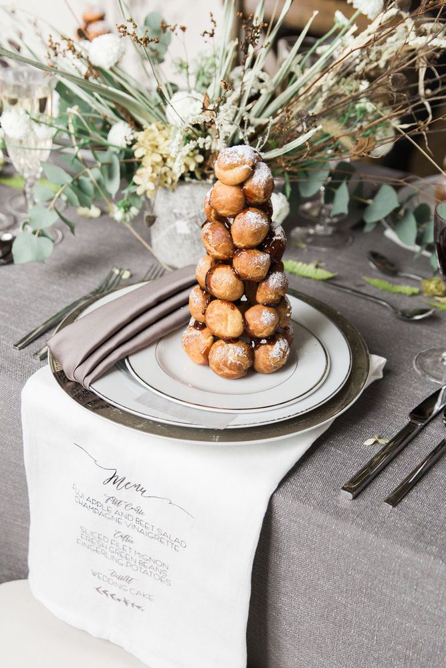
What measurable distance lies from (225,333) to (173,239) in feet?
1.33

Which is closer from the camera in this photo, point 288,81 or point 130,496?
point 130,496

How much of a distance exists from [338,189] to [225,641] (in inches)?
34.4

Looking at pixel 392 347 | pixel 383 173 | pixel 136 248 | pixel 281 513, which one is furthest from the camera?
pixel 383 173

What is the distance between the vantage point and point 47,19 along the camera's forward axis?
414 centimetres

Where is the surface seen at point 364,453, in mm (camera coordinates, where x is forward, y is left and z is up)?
(745, -158, -134)

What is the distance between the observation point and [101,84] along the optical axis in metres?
1.09

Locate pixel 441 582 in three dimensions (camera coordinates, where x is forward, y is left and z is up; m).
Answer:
(0.61, -0.20, -0.23)

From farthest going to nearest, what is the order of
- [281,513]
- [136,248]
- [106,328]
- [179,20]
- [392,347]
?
[179,20], [136,248], [392,347], [106,328], [281,513]

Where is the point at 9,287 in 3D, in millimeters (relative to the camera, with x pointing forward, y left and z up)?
(1074, 345, 75)

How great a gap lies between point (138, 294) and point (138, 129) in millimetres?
406

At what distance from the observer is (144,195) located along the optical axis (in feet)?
3.96

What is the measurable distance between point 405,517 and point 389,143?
59 centimetres

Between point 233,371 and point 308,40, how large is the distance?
0.89 metres

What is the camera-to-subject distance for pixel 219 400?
0.74 meters

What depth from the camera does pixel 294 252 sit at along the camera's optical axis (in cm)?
127

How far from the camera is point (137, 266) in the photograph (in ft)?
3.86

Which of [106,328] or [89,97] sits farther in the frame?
[89,97]

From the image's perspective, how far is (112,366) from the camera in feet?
2.61

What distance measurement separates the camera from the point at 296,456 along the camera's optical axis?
707 millimetres

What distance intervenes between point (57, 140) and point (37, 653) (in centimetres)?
97

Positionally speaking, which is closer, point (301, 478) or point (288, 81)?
point (301, 478)

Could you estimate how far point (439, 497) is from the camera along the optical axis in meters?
0.69
